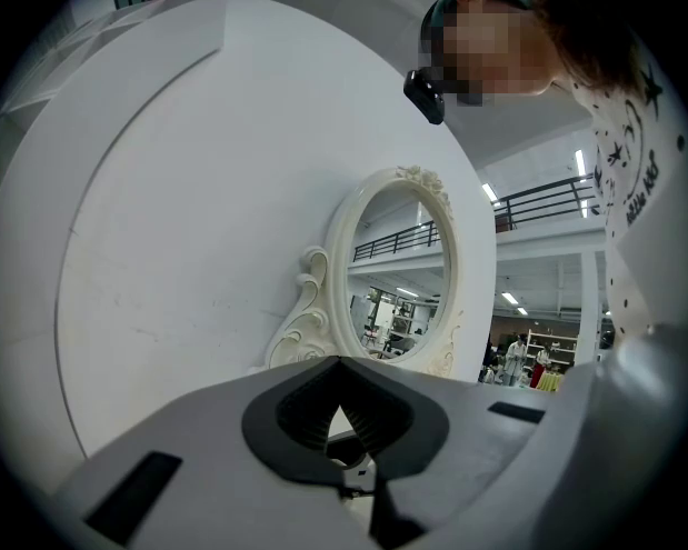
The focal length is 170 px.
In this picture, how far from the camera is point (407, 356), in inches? Roughly 19.3in
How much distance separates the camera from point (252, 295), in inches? Roughly 13.1in
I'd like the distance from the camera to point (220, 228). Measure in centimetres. Roughly 30.5cm
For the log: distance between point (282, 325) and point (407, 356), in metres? Roughly 0.399m
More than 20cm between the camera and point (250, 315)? Yes
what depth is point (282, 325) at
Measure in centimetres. Roughly 33.2cm
